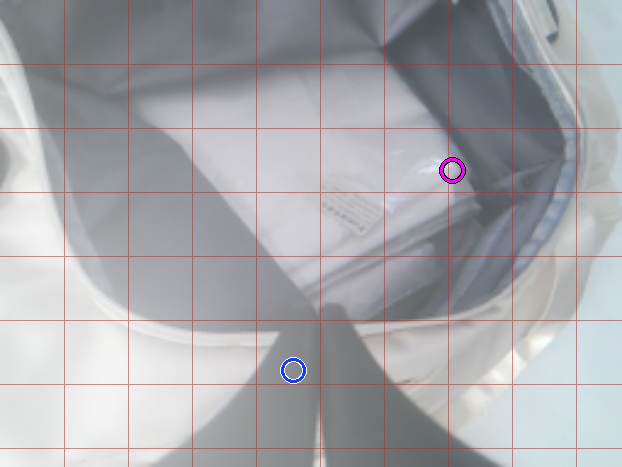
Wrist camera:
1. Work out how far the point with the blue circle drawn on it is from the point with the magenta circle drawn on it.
11.8 inches
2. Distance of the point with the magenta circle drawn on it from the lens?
14.1 inches
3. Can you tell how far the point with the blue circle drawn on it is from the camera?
3.3 inches
